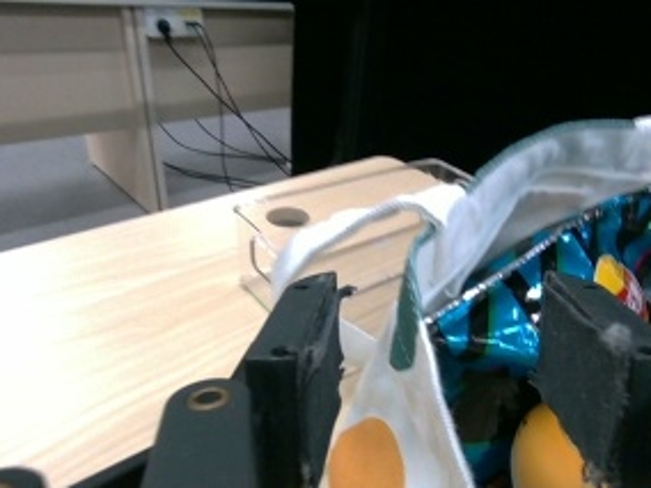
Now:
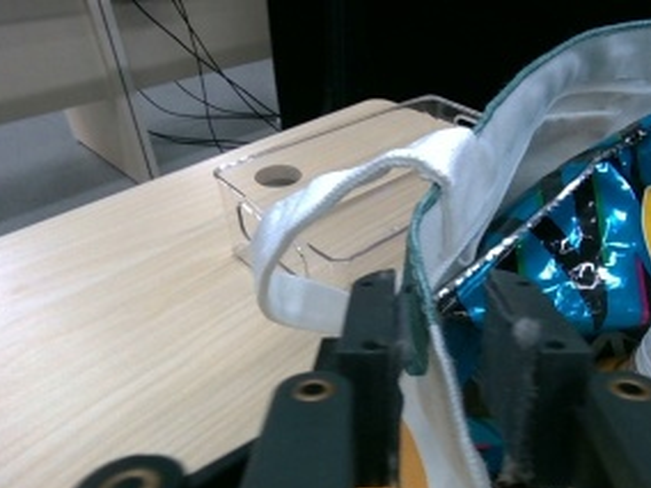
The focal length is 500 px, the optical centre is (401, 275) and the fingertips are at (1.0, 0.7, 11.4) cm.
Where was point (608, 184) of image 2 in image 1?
[569, 250]
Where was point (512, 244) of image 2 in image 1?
[486, 289]
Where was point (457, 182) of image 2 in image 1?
[448, 226]
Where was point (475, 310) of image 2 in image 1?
[451, 339]
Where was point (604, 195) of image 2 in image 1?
[564, 259]
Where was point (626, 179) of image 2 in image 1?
[584, 248]
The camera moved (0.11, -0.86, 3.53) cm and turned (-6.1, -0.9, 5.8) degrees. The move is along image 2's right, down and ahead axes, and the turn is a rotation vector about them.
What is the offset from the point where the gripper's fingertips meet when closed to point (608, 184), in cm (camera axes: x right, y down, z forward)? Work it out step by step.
Same point in image 1: (569, 250)
Lens distortion: small
With the camera's turn undone = (569, 250) rotated by (6.1, 0.9, -5.8) degrees = (574, 178)
Shift in x = 574 - 608 = -34 px
Pixels from centre = 574 - 401 = 173 px
Depth = (focal length * move right - pixels from centre * move ahead) / shift = (500 * 0.11 - 173 * 3.53) / (-34) = (55 - 610.69) / (-34) = -555.69 / (-34) = 16.3 cm
Right of the camera = (x - centre x) * depth / focal length = (608 - 401) * 16.3 / 500 = 6.7 cm
Down from the camera = (y - centre y) * depth / focal length = (184 - 275) * 16.3 / 500 = -3.0 cm
From the fingertips = (right, down, depth) - fingertips = (6.7, -3.0, 16.3) - (1.0, 0.7, 11.4) = (5.7, -3.7, 4.9) cm
Would closing now pinch that exact spot? no
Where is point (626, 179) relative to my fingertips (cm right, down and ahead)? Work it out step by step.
Same point in image 1: (584, 248)
Lens distortion: small
With the camera's turn undone = (584, 248) rotated by (6.1, 0.9, -5.8) degrees = (589, 175)
Shift in x = 589 - 626 = -37 px
Pixels from centre = 589 - 401 = 188 px
Depth = (focal length * move right - pixels from centre * move ahead) / shift = (500 * 0.11 - 188 * 3.53) / (-37) = (55 - 663.64) / (-37) = -608.64 / (-37) = 16.4 cm
Right of the camera = (x - centre x) * depth / focal length = (626 - 401) * 16.4 / 500 = 7.4 cm
Down from the camera = (y - centre y) * depth / focal length = (179 - 275) * 16.4 / 500 = -3.1 cm
From the fingertips = (right, down, depth) - fingertips = (7.4, -3.1, 16.4) - (1.0, 0.7, 11.4) = (6.4, -3.8, 5.0) cm
Would closing now pinch that exact spot? no
